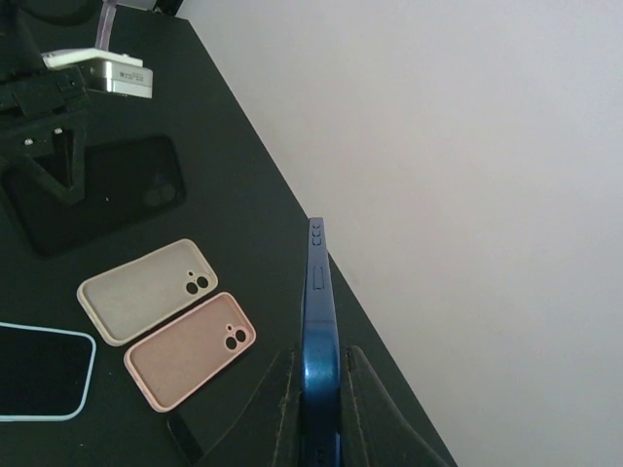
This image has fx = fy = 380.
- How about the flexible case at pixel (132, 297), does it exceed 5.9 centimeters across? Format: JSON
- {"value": true}
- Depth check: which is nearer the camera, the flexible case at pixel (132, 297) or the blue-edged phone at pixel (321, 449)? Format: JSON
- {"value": "blue-edged phone"}
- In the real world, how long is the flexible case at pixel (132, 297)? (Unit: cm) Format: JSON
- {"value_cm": 15.1}
